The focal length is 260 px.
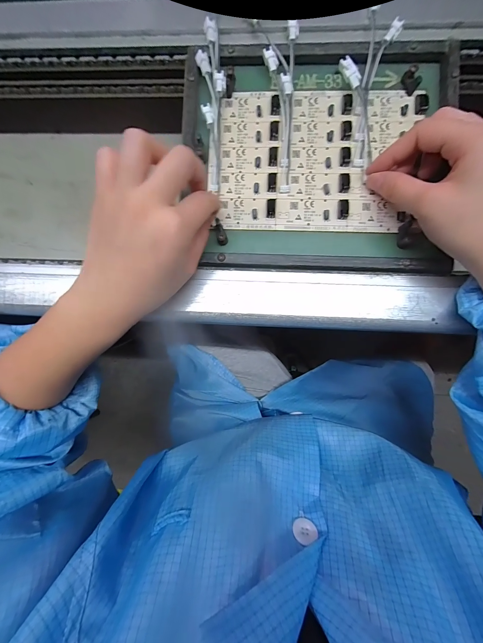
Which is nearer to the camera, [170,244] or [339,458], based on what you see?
[170,244]

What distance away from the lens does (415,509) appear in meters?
0.209

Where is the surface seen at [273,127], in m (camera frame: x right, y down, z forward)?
(0.029, -0.177, 0.235)

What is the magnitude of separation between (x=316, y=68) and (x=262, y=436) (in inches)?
14.23

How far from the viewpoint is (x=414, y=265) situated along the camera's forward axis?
0.724 feet

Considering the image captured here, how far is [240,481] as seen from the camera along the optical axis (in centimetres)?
22.7

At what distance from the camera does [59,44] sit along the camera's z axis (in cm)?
24.8

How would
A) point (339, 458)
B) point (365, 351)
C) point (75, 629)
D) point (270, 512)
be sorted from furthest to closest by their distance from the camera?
point (365, 351) > point (339, 458) > point (270, 512) > point (75, 629)

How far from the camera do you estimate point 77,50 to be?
0.252 m

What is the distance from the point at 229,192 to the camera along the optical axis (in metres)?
0.243

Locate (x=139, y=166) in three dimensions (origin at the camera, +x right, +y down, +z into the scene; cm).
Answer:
(-6.4, -9.7, 16.3)

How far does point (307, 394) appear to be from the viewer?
437 mm

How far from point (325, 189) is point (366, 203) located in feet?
0.128

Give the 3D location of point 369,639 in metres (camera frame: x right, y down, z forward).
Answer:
(0.074, 0.183, 0.149)

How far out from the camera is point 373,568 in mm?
189

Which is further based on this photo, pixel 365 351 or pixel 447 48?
pixel 365 351

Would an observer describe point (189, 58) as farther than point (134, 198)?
Yes

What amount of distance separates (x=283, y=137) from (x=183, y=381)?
38.3 cm

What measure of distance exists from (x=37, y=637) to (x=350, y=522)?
21.9 cm

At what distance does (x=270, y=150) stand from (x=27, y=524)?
14.91 inches

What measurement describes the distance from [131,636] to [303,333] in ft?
2.325

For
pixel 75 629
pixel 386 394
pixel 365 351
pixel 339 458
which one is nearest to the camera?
pixel 75 629

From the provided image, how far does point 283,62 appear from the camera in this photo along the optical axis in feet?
0.753
